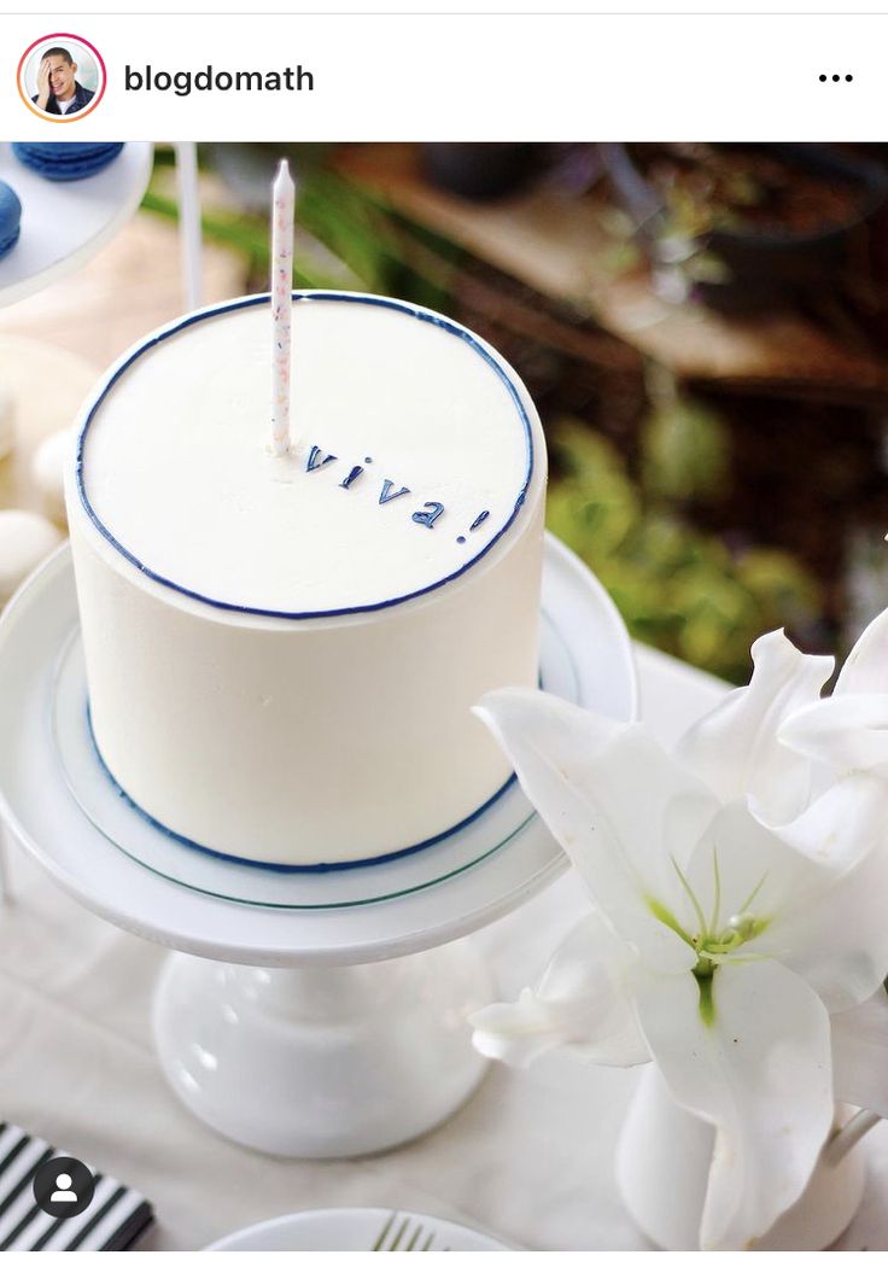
depth order the blue macaron at pixel <65, 158> vs the birthday candle at pixel <281, 308> - farther	The blue macaron
distance camera to the white cake at pixel <308, 576>	72.9 centimetres
width (the birthday candle at pixel <281, 308>)	0.6 centimetres
the white cake at pixel <308, 576> real width	14.2 centimetres
